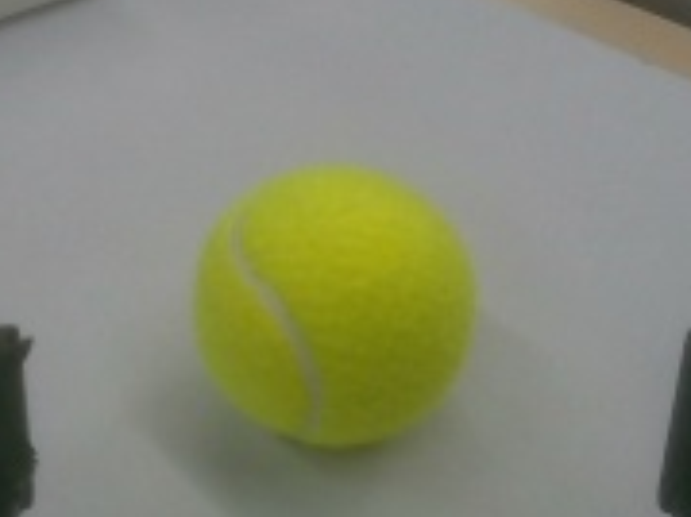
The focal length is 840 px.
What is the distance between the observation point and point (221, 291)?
0.184 metres

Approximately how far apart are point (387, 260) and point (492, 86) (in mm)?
201

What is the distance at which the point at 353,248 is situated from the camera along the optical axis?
0.578 ft

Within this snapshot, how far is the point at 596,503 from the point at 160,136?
19.4 cm

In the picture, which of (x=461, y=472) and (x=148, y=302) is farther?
(x=148, y=302)

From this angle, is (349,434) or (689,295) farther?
(689,295)

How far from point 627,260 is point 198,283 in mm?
154

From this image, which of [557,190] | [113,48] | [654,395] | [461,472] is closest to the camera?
[461,472]

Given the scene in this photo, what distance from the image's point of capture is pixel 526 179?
31.1 cm

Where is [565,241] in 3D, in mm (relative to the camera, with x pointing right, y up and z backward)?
(72, 5, -287)

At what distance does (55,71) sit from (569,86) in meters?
0.211

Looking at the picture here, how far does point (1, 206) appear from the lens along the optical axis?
10.64 inches

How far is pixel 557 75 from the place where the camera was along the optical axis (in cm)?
37.0

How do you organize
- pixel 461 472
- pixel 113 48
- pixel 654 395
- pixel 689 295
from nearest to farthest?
pixel 461 472, pixel 654 395, pixel 689 295, pixel 113 48

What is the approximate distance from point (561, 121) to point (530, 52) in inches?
2.11

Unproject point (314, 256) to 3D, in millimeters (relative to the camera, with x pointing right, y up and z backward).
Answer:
(-7, 0, -176)

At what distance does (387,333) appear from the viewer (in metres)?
0.176

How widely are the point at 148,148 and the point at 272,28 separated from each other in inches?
4.11

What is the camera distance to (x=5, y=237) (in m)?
0.259

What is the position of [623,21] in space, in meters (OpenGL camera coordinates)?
(0.144, 0.124, -0.464)

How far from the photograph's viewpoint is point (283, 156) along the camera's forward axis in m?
0.307

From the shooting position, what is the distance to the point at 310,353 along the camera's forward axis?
0.575ft

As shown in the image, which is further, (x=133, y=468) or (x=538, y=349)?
(x=538, y=349)
